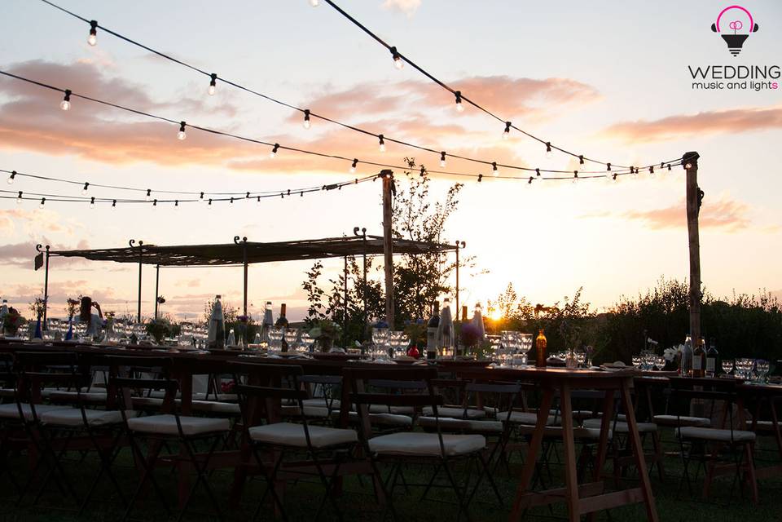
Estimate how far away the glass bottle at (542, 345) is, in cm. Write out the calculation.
Endpoints: (541, 328), (541, 367)
True size ≈ 20.1 cm
Size in pixels = 367 - 328 = 39 px
Focal length ≈ 880 px
Distance from the camera = focal length * true size / size in pixels = 880 * 20.1 / 39 = 453.5 cm
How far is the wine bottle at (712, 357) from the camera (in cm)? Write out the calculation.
Endpoints: (713, 338), (713, 376)
True size ≈ 25.5 cm
Size in pixels = 376 - 338 = 38 px
Distance from the camera = focal length * true size / size in pixels = 880 * 25.5 / 38 = 590.5 cm
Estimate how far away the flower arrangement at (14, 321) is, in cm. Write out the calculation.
Endpoints: (17, 310), (4, 334)
True size ≈ 25.0 cm
Size in pixels = sqrt((17 - 4)^2 + (334 - 310)^2) = 27 px
Distance from the camera = focal length * true size / size in pixels = 880 * 25.0 / 27 = 814.8 cm
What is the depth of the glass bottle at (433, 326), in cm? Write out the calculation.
Endpoints: (435, 300), (430, 359)
True size ≈ 34.8 cm
Size in pixels = sqrt((435 - 430)^2 + (359 - 300)^2) = 59 px
Distance from the camera = focal length * true size / size in pixels = 880 * 34.8 / 59 = 519.1 cm
